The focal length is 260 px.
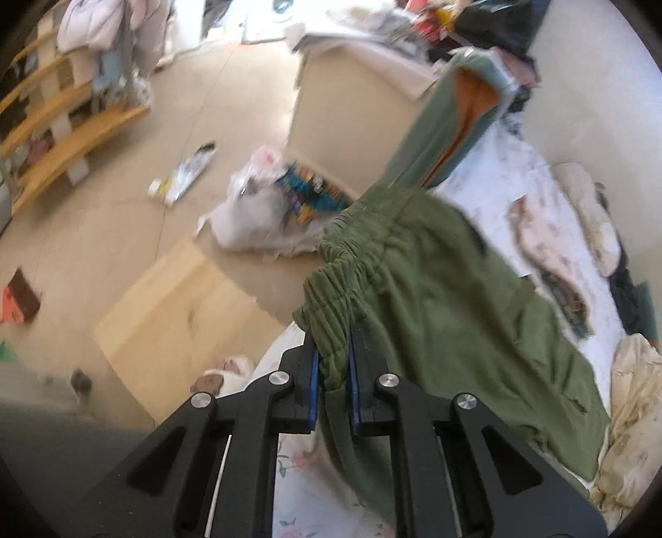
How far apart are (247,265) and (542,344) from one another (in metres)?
0.732

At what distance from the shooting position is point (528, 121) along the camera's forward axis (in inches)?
34.64

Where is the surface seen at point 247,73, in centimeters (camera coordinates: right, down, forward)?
(-54.4, -124.0, 123.6)

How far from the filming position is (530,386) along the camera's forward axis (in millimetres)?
241

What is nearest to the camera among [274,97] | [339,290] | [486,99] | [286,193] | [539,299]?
[339,290]

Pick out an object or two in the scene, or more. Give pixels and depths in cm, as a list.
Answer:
- white bag (256,215): 67.0 cm
- pants (447,306): 25.3 cm
- cabinet (347,116): 55.7 cm
- teal cushion (450,119): 24.9 cm
- wooden board (173,318): 47.4 cm

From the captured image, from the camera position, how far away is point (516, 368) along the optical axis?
9.89 inches

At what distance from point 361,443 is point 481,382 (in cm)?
17.5

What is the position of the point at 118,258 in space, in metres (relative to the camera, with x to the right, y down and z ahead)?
(-0.657, -0.022, 0.583)

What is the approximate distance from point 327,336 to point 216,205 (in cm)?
79.5

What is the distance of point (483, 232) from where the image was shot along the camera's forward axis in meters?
0.350

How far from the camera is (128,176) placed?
2.289 feet

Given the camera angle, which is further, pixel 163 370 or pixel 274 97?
pixel 274 97

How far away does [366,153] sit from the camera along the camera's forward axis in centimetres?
61.0

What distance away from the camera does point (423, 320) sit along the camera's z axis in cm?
22.6

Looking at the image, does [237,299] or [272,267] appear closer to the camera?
[237,299]

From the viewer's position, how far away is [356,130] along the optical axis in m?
0.575

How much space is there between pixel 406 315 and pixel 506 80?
302 millimetres
